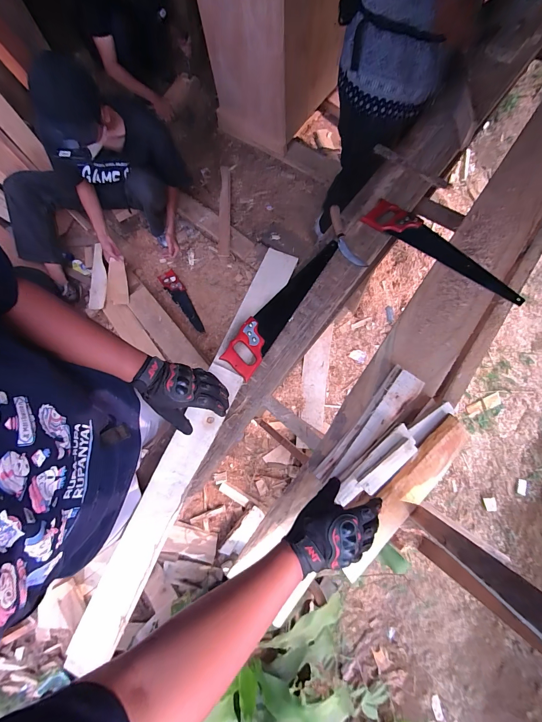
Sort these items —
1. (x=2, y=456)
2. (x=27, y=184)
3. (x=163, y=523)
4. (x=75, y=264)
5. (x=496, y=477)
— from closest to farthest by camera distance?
(x=2, y=456) → (x=163, y=523) → (x=27, y=184) → (x=75, y=264) → (x=496, y=477)

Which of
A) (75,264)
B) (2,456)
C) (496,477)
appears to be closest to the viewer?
(2,456)

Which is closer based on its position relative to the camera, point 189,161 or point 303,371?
point 303,371

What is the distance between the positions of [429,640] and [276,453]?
1517mm

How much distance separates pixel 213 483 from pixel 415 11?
162.0cm

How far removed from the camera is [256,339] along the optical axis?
725mm

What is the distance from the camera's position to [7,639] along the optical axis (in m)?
1.342

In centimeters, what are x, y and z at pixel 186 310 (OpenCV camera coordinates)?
(-42.3, -25.2, 147.6)

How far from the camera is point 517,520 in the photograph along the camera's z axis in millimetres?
1836

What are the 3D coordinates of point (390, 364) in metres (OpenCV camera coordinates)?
(0.293, 0.008, 0.727)

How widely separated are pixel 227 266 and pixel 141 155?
59.2cm

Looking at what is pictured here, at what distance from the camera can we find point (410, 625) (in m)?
1.707

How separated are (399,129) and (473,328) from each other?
68.7 cm

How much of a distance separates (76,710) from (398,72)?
4.219ft

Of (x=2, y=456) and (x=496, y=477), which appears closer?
(x=2, y=456)

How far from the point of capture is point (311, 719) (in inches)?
28.67

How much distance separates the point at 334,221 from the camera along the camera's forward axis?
82.5 centimetres

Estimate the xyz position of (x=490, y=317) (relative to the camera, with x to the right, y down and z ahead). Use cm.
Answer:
(57.7, -11.3, 77.7)

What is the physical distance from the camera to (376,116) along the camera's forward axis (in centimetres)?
89.0

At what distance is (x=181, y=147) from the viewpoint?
5.696 feet

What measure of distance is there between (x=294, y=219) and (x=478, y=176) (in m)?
1.157

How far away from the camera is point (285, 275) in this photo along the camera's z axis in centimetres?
78.1
